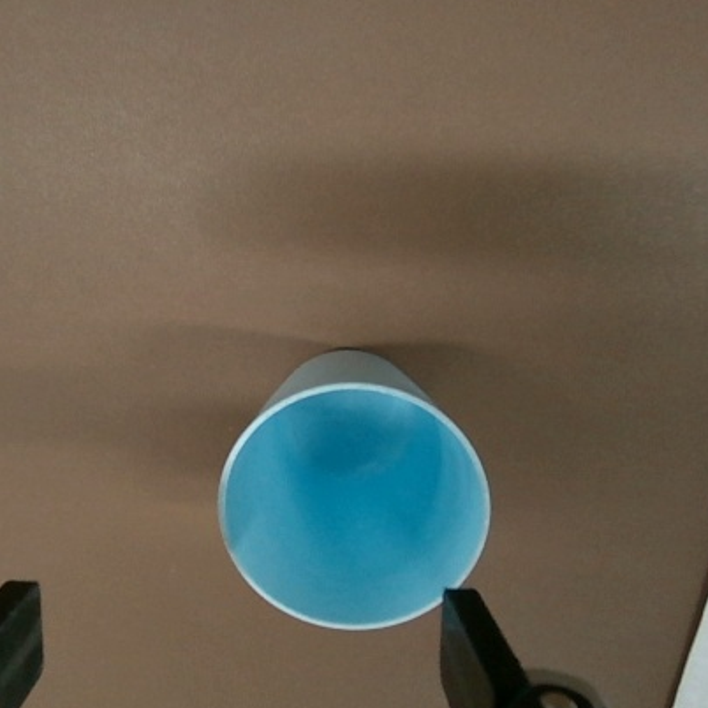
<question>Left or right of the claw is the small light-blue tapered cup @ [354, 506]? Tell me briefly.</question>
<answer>Looks like right.</answer>
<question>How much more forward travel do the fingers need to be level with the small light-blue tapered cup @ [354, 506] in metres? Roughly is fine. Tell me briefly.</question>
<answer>Still 0.10 m.</answer>
